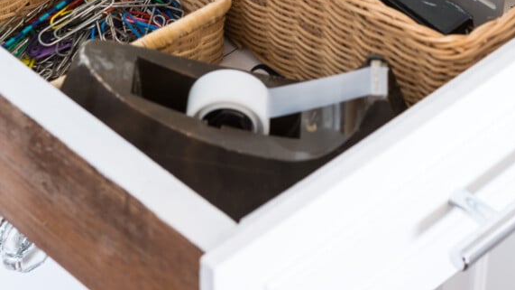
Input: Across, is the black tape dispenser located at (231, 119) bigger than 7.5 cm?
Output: No.
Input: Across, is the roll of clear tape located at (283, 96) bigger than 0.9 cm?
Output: Yes.
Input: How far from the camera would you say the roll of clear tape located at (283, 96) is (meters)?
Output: Approximately 0.770 m.
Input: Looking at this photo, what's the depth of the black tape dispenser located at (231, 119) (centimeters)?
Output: Approximately 74.8 cm.
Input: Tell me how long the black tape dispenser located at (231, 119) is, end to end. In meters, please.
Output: Approximately 0.143 m.
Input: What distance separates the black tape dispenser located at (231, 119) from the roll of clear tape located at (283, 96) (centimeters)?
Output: Approximately 3.2 cm.
